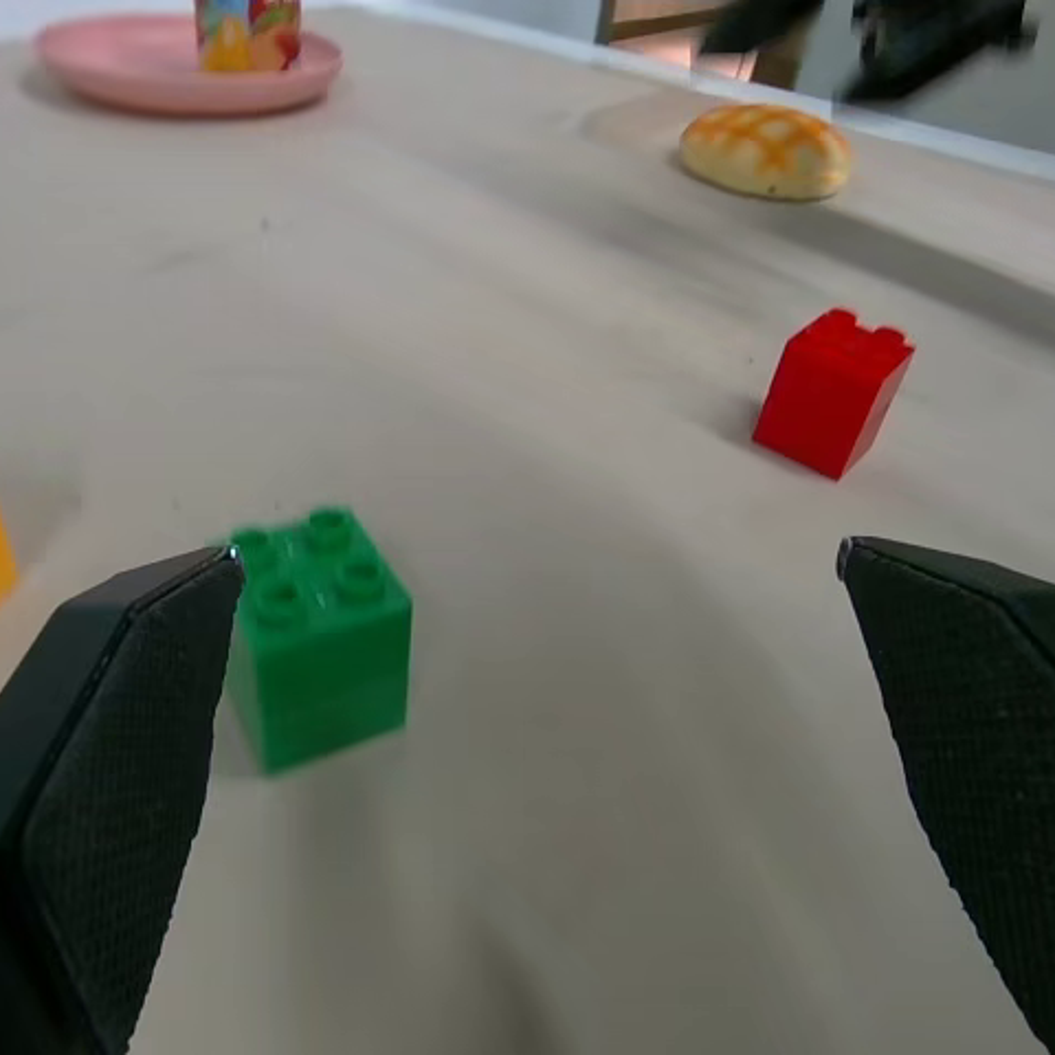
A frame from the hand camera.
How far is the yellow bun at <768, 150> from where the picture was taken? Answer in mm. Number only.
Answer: 461
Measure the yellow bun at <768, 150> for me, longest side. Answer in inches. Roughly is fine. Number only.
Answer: 4
